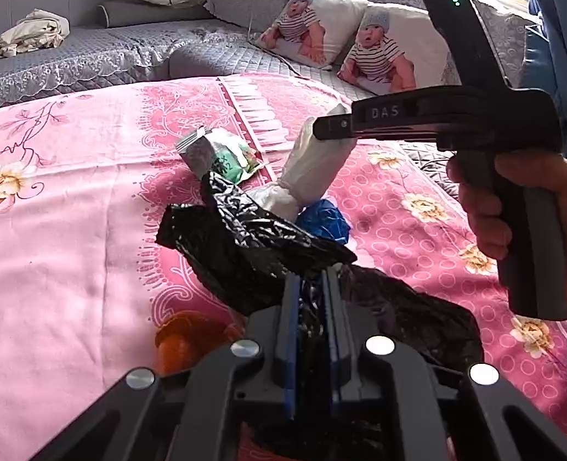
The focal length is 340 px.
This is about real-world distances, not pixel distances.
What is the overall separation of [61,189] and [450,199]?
42.6 centimetres

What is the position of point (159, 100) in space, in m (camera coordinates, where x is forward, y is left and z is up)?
(0.438, 0.182, 0.183)

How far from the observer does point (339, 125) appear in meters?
0.24

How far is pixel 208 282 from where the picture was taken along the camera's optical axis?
141 mm

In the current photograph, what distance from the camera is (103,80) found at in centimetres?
109.9

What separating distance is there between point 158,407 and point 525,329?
282 mm

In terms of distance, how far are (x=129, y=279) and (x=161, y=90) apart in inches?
13.34

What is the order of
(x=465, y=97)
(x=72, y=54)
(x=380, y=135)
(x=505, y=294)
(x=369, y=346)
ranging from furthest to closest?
(x=72, y=54)
(x=505, y=294)
(x=380, y=135)
(x=465, y=97)
(x=369, y=346)

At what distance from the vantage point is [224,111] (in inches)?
17.18

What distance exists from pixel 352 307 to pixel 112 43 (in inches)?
61.06

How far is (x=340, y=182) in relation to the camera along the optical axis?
1.132 ft

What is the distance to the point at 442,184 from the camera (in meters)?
0.40

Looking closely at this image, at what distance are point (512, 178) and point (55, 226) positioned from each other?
0.35 m

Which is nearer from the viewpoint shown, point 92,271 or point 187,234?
point 187,234

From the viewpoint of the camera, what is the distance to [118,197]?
0.29 metres

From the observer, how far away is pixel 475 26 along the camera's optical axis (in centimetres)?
13.9

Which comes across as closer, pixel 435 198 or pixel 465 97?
pixel 465 97

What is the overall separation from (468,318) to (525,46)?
1.14 meters

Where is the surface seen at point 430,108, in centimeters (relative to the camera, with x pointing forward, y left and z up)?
(15.7, -7.7, 6.3)

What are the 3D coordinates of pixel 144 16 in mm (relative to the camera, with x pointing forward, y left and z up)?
(1568, 849, 1226)

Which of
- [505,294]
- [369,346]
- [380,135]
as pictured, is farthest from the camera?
[505,294]

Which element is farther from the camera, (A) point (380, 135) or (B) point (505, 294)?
(B) point (505, 294)

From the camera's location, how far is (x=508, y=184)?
0.533ft
